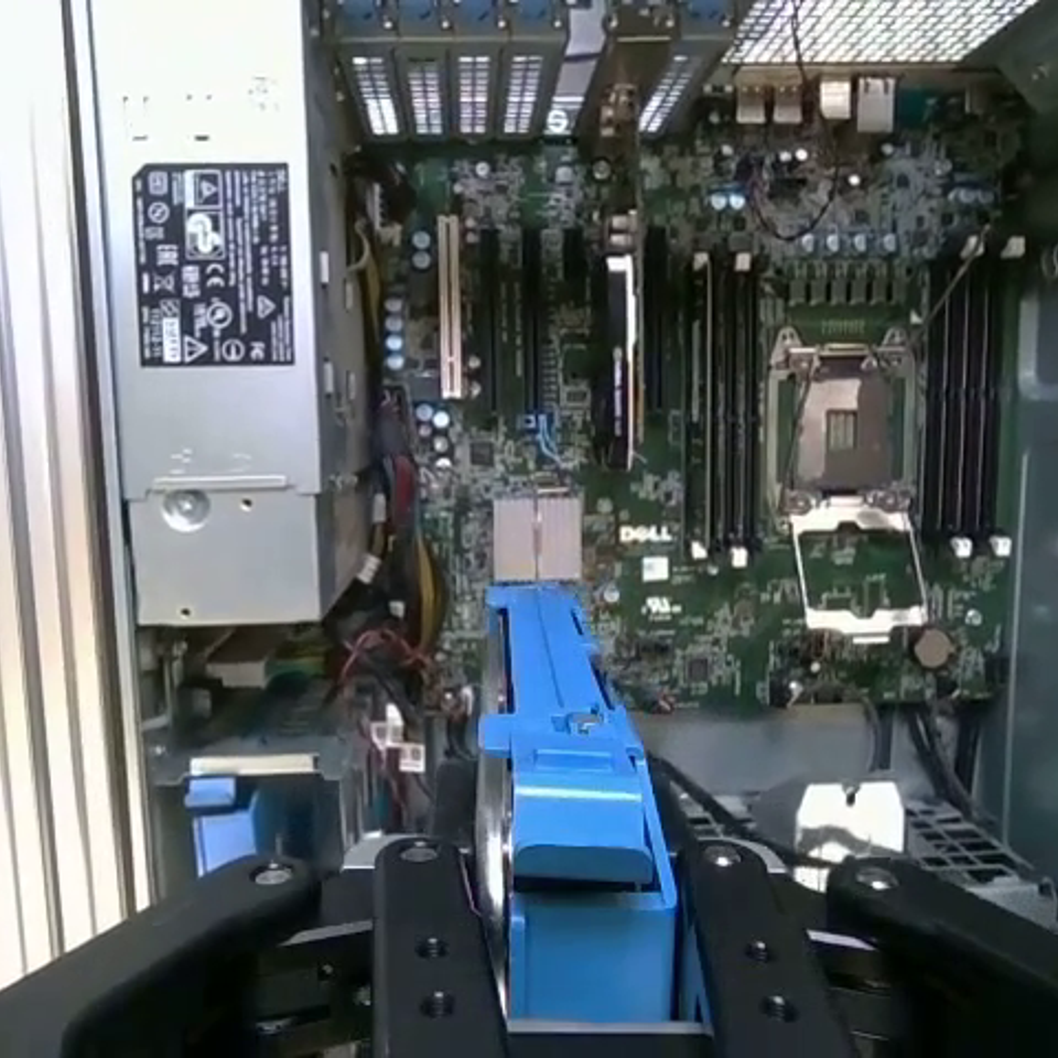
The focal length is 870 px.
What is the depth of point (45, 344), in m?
0.442
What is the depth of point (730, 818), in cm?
42.3
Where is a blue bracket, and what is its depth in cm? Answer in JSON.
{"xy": [596, 887], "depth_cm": 10.9}
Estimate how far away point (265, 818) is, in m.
0.317
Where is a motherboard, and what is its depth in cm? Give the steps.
Location: (761, 479)
Opposite edges: (695, 128), (717, 705)
Size in pixels = √((717 − 695)² + (705 − 128)²) = 577 px
Actual size ≈ 28.6 cm
Distance = focal length × actual size / size in pixels = 870 × 28.6 / 577 = 43.1 cm
